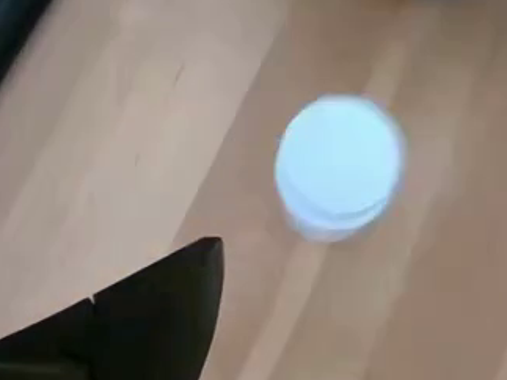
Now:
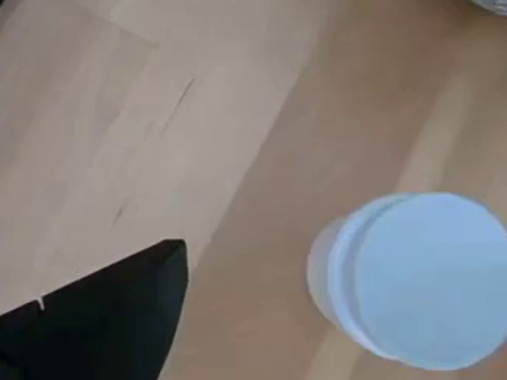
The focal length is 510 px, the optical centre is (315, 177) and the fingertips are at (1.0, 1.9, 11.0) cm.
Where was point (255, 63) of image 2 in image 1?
[231, 47]
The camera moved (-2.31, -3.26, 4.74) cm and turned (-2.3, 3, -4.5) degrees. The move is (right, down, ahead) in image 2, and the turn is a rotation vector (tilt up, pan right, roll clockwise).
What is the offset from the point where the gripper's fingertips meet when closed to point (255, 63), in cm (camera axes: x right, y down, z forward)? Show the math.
Same point in image 1: (231, 47)
Lens distortion: small
Corrected for the turn = (231, 47) rotated by (2.3, -3, 4.5) degrees = (214, 16)
Disparity in y = 16 − 63 = -47 px
Pixels from centre = 16 − 177 = -161 px
Depth = (focal length × move down − pixels from centre × move ahead) ÷ disparity = (510 × (-3.26) − (-161) × 4.74) ÷ (-47) = (-1662.6 − (-763.14)) ÷ (-47) = -899.46 ÷ (-47) = 19.1 cm
Right of the camera = (x − centre x) × depth ÷ focal length = (255 − 315) × 19.1 ÷ 510 = -2.2 cm
Down from the camera = (y − centre y) × depth ÷ focal length = (63 − 177) × 19.1 ÷ 510 = -4.3 cm
From the fingertips = (right, down, depth) − fingertips = (-2.2, -4.3, 19.1) − (1.0, 1.9, 11.0) = (-3.2, -6.2, 8.1) cm
Would the fingertips close on that exact spot? no
